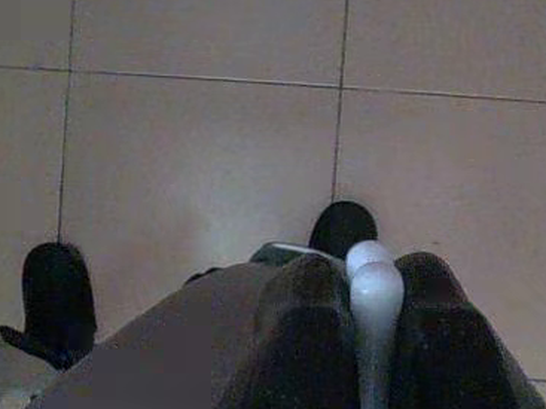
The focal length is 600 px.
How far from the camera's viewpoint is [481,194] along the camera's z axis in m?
0.63

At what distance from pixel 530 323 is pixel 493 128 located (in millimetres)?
215

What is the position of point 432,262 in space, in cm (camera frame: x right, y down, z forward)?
(2.5, 0.9, 9.1)

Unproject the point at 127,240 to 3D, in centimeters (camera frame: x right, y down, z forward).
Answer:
(-15.8, 3.9, 66.2)

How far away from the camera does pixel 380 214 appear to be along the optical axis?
63.9 cm

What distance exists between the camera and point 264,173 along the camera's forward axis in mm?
649

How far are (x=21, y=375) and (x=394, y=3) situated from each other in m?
0.51

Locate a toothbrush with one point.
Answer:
(374,329)

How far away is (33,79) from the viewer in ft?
2.20

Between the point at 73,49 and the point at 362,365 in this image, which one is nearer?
the point at 362,365

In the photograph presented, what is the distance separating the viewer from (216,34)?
653 millimetres

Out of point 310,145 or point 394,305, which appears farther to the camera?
point 310,145

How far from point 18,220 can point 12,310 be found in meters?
0.10

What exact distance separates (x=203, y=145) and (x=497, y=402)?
1.993ft

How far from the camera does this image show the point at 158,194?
2.162 ft

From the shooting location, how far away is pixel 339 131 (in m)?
0.64

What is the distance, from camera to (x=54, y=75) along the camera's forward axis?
2.192ft
